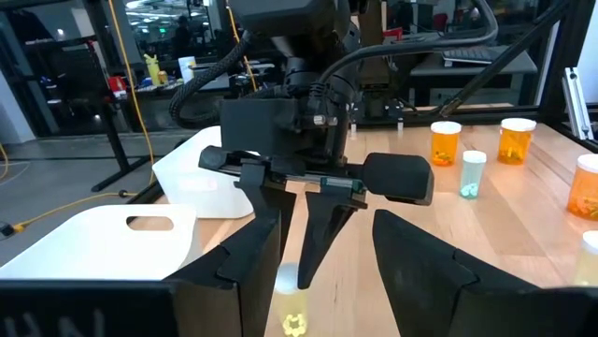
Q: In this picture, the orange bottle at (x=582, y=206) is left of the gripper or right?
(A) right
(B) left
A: (A)
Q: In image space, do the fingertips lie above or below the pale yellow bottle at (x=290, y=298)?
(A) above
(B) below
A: (A)
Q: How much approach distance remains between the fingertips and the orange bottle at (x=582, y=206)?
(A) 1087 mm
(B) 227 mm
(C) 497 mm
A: (B)
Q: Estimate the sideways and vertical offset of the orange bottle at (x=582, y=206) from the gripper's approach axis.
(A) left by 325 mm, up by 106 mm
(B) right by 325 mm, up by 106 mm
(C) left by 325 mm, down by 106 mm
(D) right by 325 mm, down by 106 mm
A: (D)
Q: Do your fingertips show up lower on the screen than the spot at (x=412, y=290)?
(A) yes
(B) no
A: (B)
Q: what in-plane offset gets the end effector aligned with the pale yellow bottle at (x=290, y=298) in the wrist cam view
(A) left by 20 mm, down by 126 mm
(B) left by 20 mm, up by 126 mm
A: (A)
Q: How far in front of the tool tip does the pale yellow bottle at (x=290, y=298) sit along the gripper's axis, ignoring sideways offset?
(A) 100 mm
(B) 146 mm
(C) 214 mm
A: (A)
